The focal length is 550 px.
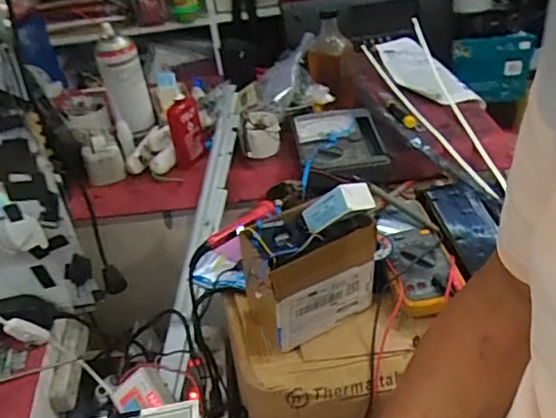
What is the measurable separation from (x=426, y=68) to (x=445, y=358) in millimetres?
761

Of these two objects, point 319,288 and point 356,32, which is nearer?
point 319,288

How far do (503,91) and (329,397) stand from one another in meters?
1.557

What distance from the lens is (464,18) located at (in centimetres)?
177.5

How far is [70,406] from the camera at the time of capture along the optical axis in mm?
751

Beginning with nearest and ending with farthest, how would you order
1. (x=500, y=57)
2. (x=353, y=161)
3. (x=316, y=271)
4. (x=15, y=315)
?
(x=316, y=271) → (x=15, y=315) → (x=353, y=161) → (x=500, y=57)

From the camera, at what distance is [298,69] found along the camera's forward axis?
90.8 centimetres

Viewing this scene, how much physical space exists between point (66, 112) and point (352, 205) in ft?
1.911

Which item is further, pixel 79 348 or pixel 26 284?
pixel 79 348

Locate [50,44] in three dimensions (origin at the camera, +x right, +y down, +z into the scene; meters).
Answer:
(-0.739, -0.533, 1.803)

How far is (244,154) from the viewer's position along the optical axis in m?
0.844

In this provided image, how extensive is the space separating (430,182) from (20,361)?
614mm

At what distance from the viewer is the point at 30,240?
686 millimetres

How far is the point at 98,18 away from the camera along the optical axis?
1.762 meters

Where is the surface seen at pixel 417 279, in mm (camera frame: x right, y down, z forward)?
(166, 84, 659)

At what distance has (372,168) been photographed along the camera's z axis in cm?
79.6

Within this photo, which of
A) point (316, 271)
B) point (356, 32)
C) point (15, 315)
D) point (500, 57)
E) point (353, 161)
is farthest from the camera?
point (500, 57)

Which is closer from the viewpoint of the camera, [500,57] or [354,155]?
[354,155]

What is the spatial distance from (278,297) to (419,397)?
0.676 ft

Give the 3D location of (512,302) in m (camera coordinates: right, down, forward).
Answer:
(0.168, 0.067, 0.398)

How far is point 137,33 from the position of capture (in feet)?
6.145

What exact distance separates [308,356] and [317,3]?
129.8 cm

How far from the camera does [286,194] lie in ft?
2.459
